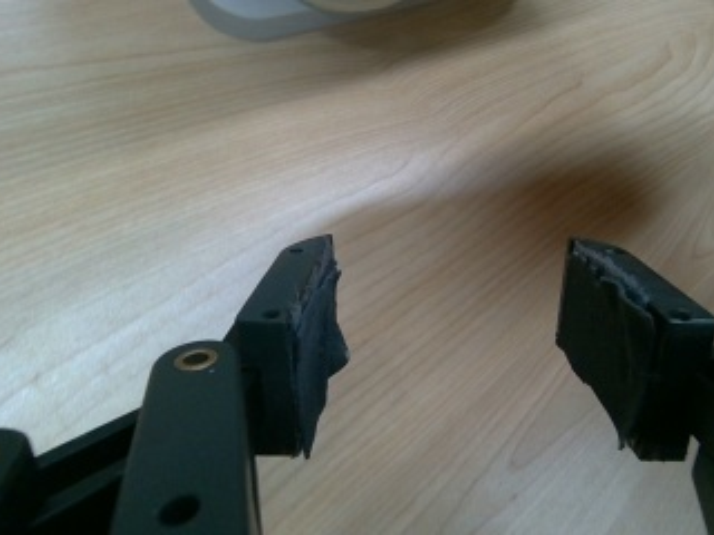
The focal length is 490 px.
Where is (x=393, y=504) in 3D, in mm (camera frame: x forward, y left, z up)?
(164, -13, -81)

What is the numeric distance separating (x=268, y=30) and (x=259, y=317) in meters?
0.186

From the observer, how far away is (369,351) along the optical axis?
18.2cm

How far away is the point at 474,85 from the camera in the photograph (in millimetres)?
261

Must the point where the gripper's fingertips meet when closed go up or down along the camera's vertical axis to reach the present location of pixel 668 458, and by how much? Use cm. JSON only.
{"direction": "down", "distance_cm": 3.0}

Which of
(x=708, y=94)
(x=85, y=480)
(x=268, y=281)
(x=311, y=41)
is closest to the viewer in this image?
(x=85, y=480)

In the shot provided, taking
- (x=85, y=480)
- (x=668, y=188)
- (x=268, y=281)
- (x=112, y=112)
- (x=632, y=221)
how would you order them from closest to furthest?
(x=85, y=480)
(x=268, y=281)
(x=112, y=112)
(x=632, y=221)
(x=668, y=188)

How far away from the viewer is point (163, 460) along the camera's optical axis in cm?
5.6

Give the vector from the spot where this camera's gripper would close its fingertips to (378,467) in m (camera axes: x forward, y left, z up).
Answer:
(0.057, 0.013, -0.067)

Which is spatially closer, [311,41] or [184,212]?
[184,212]

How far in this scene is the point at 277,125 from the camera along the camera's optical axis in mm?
207

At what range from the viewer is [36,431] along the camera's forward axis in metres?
0.141

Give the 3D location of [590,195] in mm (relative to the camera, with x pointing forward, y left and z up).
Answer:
(260, -131, 41)

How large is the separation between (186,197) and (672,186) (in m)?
0.287

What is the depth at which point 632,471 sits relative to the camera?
0.201 metres

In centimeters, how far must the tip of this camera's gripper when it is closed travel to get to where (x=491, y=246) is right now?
12.0

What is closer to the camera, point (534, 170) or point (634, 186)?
point (534, 170)

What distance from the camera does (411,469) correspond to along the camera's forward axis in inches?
6.70

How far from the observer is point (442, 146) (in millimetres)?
235

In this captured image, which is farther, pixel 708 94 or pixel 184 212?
pixel 708 94

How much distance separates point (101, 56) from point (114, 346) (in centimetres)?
11.3

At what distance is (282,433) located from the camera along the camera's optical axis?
0.261ft

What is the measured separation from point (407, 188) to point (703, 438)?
0.539 ft

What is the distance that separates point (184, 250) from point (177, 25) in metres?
0.103

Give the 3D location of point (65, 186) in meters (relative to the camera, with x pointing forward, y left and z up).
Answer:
(0.169, 0.096, 0.027)

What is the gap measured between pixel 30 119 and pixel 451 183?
0.165m

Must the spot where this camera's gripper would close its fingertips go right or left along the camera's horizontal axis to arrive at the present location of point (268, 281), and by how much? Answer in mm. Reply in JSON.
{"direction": "left", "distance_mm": 36}
